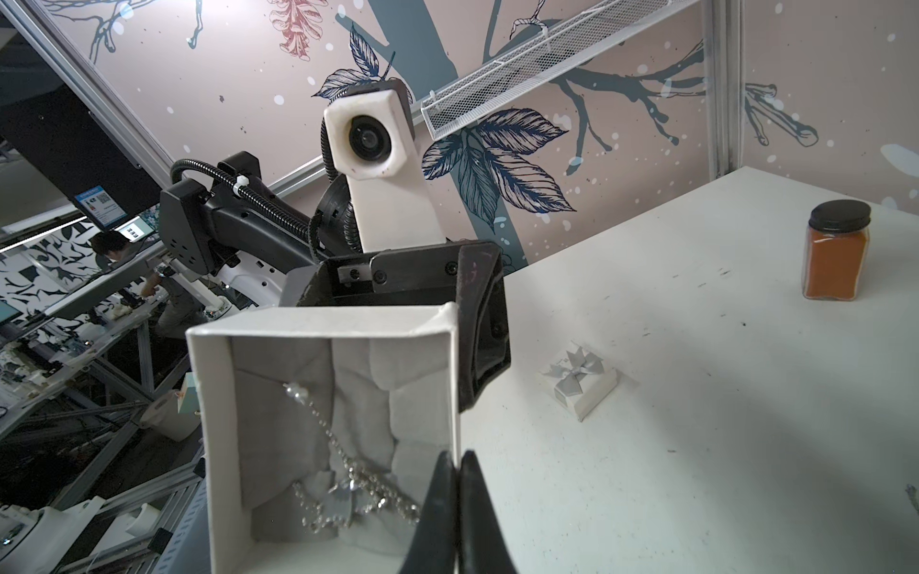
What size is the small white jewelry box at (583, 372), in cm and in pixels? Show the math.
Real size ≈ 7.9 cm
Edge pixels: (556, 400), (600, 355)
Apparent size = √((600 − 556)² + (400 − 355)²) = 63 px
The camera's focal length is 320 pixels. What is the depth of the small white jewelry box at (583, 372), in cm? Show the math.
Distance from the camera = focal length × real size / apparent size = 320 × 7.9 / 63 = 40.1 cm
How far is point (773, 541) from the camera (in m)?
0.265
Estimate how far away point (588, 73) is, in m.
0.612
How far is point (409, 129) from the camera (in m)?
0.156
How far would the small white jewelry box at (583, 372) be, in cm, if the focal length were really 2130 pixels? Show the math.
Distance from the camera = focal length × real size / apparent size = 2130 × 7.9 / 63 = 267.1 cm
